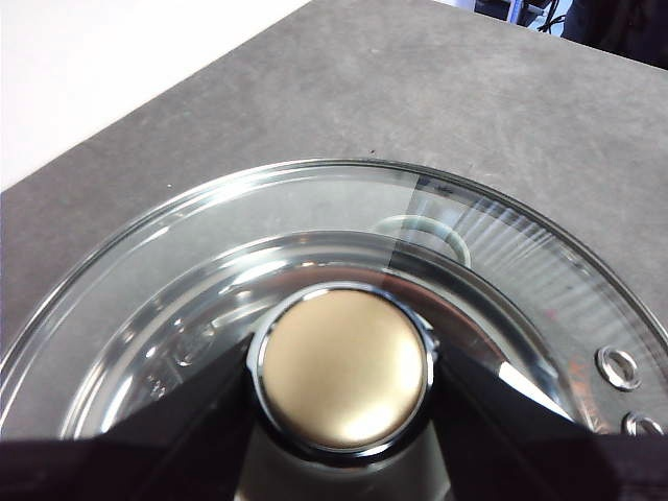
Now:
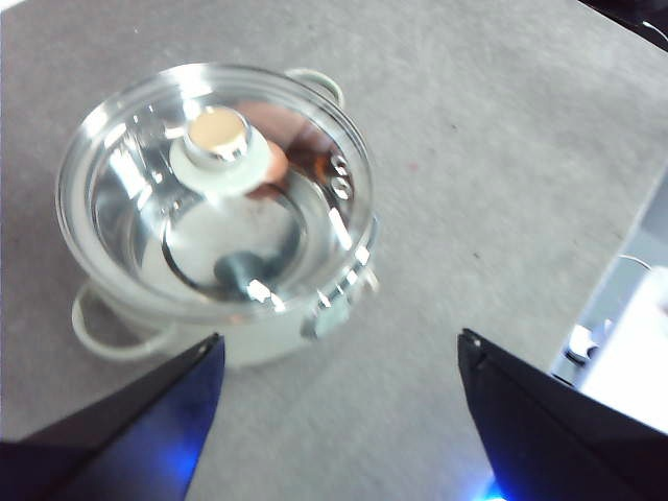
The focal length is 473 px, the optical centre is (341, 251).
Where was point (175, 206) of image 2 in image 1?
hidden
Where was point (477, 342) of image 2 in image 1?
on the gripper
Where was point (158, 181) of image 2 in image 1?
hidden
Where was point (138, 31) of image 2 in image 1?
[172, 186]
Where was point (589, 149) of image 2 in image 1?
out of view
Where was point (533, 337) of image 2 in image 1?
out of view
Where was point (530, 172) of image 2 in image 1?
out of view
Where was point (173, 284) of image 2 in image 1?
out of view
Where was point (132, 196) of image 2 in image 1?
hidden
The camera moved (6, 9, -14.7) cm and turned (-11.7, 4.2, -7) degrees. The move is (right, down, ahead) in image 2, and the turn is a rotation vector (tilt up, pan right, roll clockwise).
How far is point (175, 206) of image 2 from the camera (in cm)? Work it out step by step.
Match in image 1: hidden, so can't triangulate
Depth by eye ≈ 45.8 cm
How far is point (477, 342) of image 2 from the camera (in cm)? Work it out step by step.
Match in image 1: it moves with the camera, so can't triangulate
Depth by eye ≈ 9.9 cm
